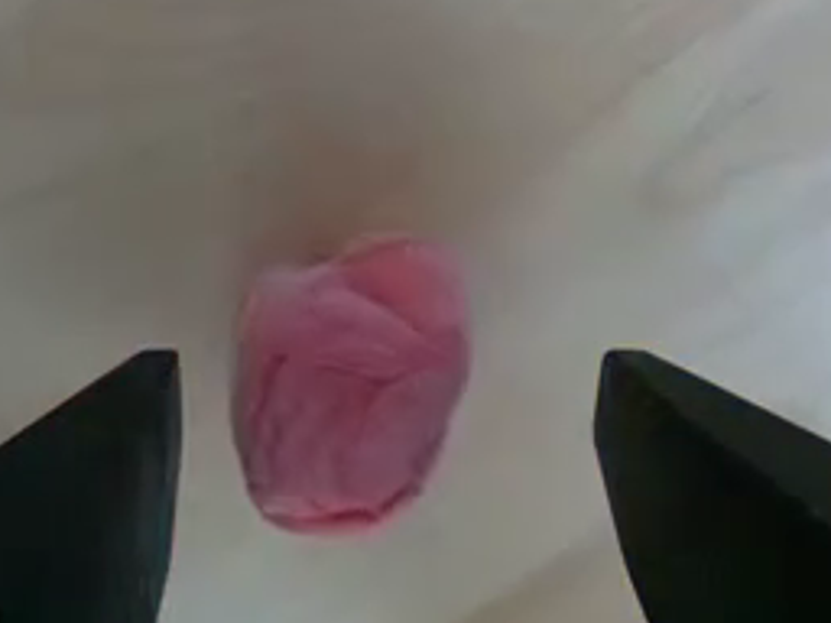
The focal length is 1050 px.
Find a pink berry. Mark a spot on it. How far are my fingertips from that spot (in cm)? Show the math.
Where the fingertips would meet: at (364, 392), depth ≈ 11.0 cm
Pink berry: at (352, 384), depth ≈ 9.9 cm
Ahead = object depth - fingertip depth = 9.9 - 11.0 = -1.1 cm
Right of the fingertips ≈ -0.2 cm
Down from the fingertips ≈ -0.3 cm
Straight-line distance = √(ahead² + right² + down²) = √((-1.1)² + (-0.2)² + (-0.3)²) = 1.2 cm
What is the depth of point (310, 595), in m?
0.137
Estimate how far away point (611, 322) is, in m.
0.125
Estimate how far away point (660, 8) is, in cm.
11.2
